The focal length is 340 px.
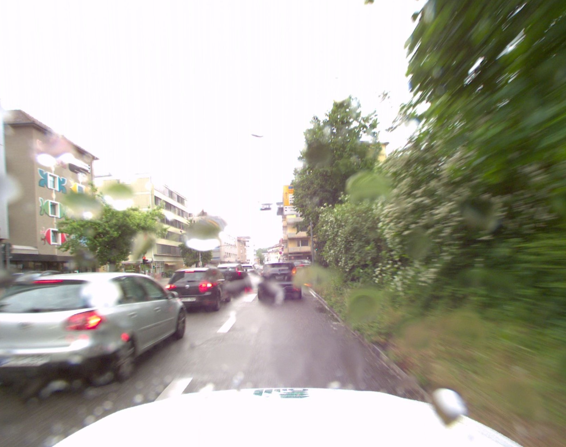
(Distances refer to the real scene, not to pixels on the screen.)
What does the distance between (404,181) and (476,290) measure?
2244mm

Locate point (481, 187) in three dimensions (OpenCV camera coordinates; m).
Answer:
(2.67, -0.45, 4.68)

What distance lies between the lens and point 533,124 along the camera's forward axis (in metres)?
2.39

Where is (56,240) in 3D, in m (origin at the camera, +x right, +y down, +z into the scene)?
(-23.26, 1.82, 33.94)

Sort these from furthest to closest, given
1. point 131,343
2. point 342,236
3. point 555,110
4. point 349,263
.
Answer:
point 342,236 → point 349,263 → point 131,343 → point 555,110

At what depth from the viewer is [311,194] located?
52.4 feet

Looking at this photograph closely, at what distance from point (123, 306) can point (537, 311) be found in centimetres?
491

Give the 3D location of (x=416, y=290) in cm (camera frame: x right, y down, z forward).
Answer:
(242, 123, 608)

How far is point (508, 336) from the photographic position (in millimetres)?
3455

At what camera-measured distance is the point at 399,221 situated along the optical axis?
21.3ft

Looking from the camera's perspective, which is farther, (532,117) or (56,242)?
(56,242)

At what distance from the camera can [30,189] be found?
3134cm

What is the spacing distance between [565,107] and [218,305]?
10085mm

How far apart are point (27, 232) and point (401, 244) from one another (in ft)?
117

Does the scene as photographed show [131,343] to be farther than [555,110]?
Yes

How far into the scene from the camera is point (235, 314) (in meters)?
9.78

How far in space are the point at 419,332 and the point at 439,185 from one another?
2.18m

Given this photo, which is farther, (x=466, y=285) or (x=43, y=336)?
(x=466, y=285)

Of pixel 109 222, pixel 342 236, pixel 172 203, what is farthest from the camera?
pixel 172 203

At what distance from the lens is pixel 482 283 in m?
4.64

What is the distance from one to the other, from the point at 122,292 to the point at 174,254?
2826 inches

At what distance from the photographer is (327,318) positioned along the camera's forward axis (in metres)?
8.62

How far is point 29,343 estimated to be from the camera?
3.73m
